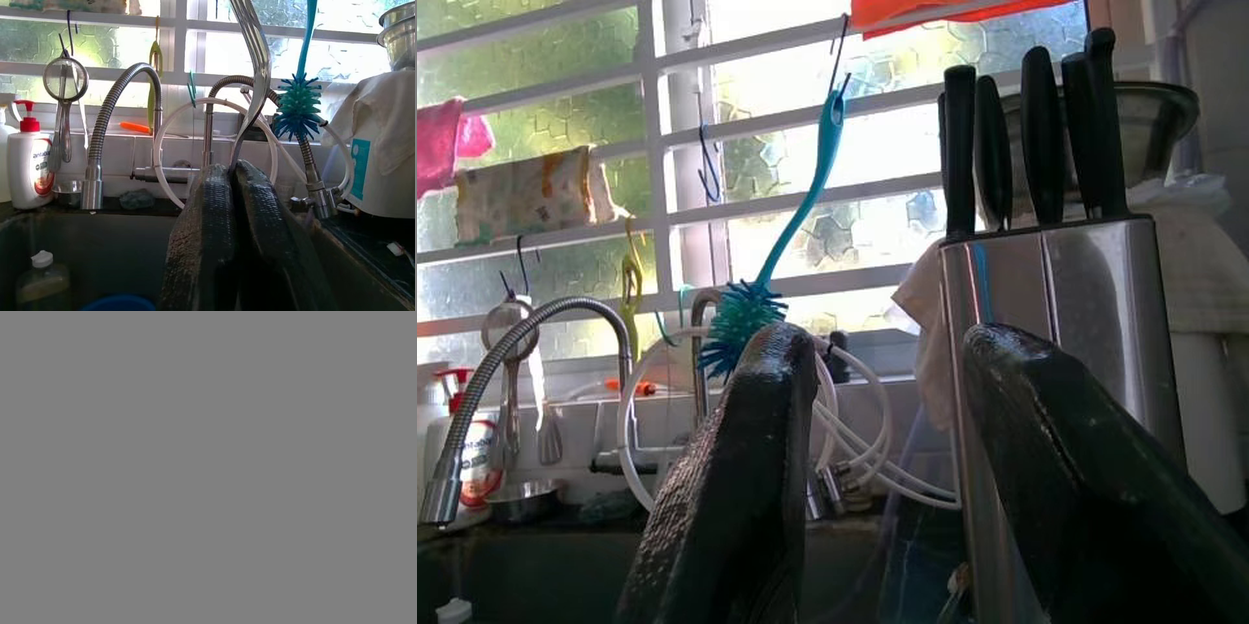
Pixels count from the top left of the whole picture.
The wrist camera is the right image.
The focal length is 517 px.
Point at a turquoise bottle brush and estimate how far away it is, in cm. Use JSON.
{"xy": [742, 319], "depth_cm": 43.0}
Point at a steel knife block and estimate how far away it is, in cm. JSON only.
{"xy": [1067, 327], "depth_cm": 25.6}
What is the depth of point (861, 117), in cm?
63.0
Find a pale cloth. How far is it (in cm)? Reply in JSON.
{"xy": [535, 195], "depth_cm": 71.0}
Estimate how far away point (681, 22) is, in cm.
71.2
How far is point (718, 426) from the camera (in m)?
0.066
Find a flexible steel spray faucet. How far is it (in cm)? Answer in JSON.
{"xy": [478, 379], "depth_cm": 46.9}
